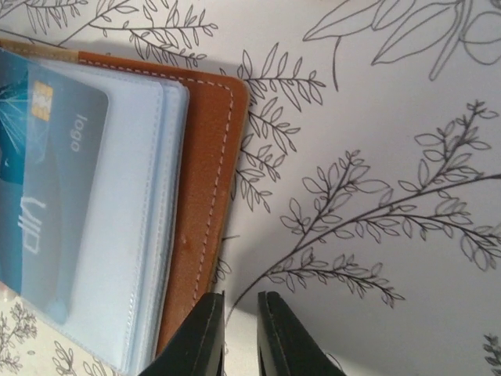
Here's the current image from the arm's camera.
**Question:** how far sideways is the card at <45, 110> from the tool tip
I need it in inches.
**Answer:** left: 2.5 in

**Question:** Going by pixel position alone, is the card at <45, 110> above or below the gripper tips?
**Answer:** above

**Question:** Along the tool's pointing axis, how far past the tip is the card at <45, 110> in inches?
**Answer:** 1.3 in

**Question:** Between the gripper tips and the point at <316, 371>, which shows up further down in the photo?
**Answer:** the point at <316, 371>

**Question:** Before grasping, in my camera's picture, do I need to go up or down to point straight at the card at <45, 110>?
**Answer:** up

